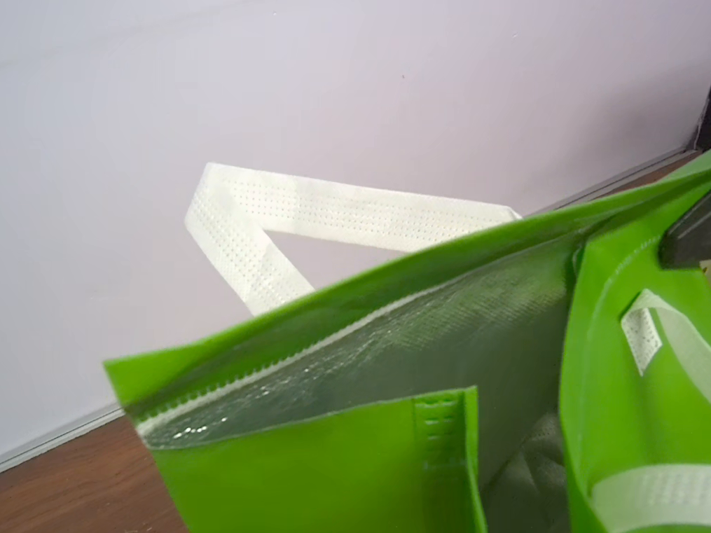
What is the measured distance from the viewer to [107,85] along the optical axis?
1.382 feet

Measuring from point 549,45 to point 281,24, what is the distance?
32.4 centimetres

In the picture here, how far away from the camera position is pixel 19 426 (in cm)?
47.6

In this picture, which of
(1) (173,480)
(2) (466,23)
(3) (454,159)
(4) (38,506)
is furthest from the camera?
(3) (454,159)

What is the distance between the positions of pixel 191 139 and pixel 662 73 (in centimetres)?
62.9

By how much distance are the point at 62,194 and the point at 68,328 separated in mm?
126

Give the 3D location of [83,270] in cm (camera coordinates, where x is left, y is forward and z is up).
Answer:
(26.2, 46.0, -0.7)

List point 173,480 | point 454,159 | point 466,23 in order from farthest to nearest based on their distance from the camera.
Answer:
point 454,159 > point 466,23 > point 173,480

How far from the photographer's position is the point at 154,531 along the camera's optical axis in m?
0.351

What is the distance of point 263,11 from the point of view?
1.487ft

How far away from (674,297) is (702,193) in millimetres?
38

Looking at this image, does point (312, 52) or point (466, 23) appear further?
point (466, 23)

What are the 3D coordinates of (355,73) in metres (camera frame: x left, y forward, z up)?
(0.000, 0.510, 0.173)

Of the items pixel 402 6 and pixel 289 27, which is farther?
pixel 402 6

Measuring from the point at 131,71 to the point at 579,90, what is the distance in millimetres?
523

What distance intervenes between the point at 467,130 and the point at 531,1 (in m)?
0.132

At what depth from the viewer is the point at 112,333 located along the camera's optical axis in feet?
1.610

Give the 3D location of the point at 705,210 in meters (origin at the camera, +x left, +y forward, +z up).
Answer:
(-0.135, 0.188, 0.019)

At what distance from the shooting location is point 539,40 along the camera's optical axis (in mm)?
590

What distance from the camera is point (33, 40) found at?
0.392 meters

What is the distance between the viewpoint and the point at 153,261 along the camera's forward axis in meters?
0.486

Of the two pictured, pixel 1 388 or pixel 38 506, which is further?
pixel 1 388

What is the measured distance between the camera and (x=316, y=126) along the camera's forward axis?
51.2 centimetres
